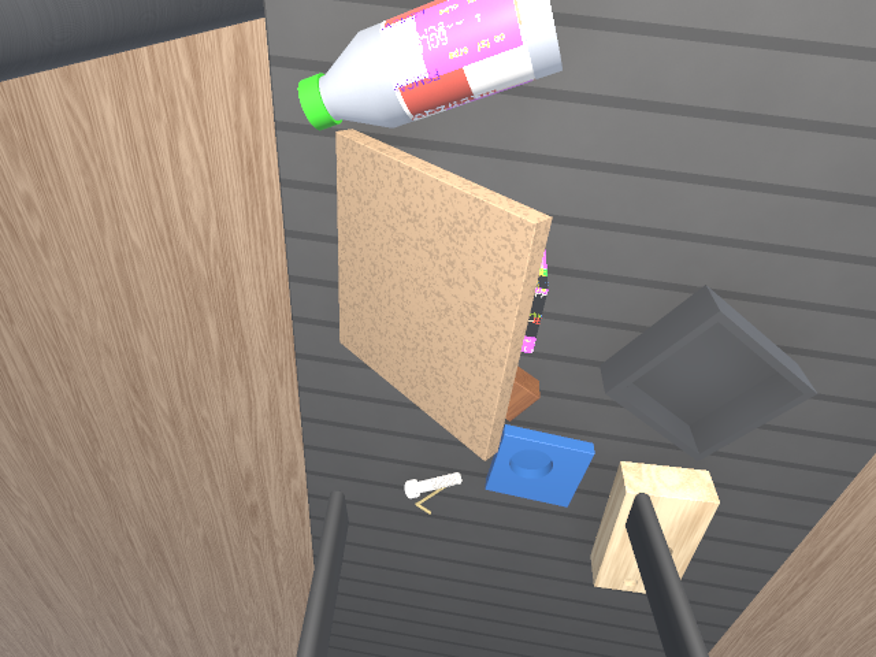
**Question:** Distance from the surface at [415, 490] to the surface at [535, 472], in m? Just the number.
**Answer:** 0.125

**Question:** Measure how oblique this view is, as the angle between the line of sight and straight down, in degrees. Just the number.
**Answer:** 36

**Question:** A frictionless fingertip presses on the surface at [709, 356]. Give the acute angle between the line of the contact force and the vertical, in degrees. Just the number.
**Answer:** 0

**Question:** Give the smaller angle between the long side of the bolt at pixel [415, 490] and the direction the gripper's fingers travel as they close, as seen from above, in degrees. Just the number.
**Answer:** 27

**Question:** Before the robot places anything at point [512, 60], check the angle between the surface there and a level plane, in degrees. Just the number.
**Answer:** 24

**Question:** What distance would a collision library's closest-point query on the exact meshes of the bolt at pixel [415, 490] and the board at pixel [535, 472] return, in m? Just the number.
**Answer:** 0.024

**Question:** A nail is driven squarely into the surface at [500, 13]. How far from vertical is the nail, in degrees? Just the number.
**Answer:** 26

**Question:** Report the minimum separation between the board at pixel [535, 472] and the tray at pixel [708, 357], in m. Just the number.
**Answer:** 0.068

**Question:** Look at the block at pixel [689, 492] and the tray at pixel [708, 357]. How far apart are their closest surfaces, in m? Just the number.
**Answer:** 0.048

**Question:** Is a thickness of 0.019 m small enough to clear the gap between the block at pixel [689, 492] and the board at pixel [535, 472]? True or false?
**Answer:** True.

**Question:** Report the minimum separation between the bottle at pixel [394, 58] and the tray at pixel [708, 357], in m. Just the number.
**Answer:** 0.192

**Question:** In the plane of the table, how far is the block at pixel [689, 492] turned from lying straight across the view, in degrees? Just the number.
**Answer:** 89

